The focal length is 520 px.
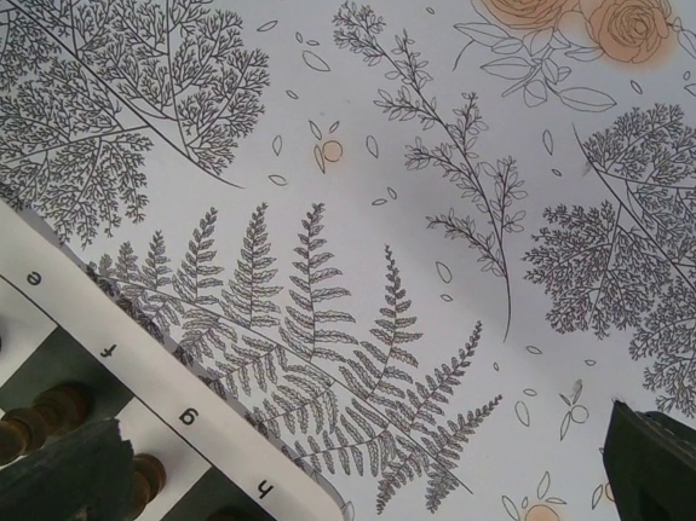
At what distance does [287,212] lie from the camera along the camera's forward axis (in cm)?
18.6

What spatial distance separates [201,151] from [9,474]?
0.434ft

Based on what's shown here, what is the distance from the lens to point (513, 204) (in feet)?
0.60

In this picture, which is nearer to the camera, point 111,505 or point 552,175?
point 111,505

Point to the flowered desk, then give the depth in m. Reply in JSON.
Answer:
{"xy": [460, 209], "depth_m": 0.184}

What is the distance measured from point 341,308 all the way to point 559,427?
91 mm

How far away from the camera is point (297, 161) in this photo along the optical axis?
7.29 inches

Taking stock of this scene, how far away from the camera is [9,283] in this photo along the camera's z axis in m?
0.19

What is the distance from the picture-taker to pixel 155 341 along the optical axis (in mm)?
187

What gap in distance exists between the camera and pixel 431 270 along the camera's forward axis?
0.609 ft

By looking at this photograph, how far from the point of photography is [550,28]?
0.18 m

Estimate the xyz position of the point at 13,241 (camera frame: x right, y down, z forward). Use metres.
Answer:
(-0.118, -0.007, 0.187)

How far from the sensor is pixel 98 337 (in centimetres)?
18.8

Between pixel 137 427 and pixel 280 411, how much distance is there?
0.169ft

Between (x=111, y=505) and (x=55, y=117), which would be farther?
(x=55, y=117)

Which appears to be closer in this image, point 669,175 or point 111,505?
point 111,505

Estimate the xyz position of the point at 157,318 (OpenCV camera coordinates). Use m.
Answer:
(-0.068, 0.021, 0.188)

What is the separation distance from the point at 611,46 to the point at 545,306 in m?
0.10
